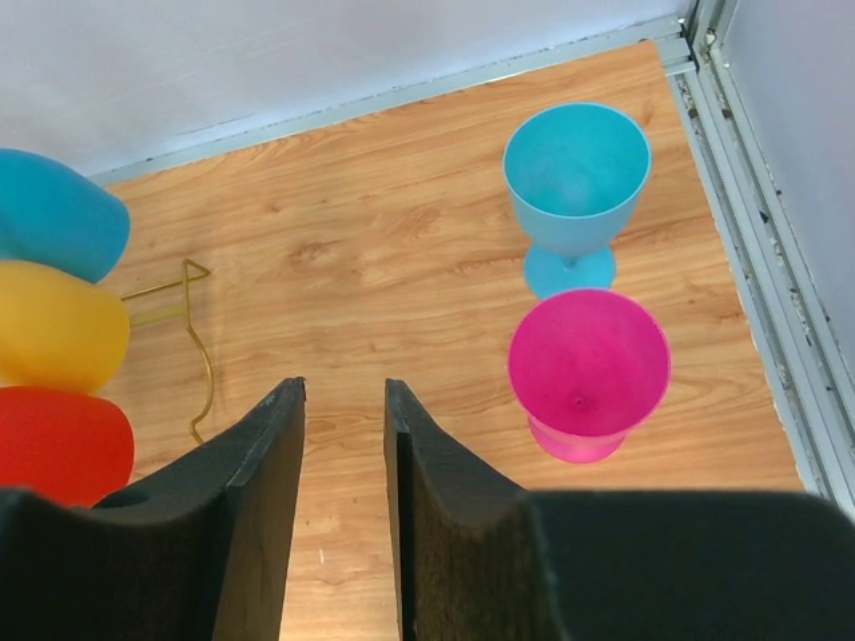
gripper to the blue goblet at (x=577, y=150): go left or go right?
right
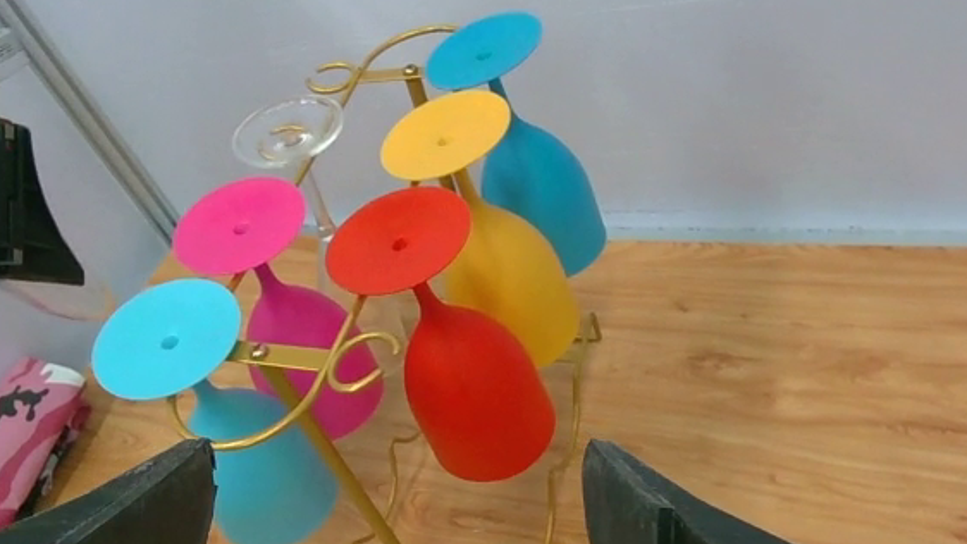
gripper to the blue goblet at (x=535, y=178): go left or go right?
right
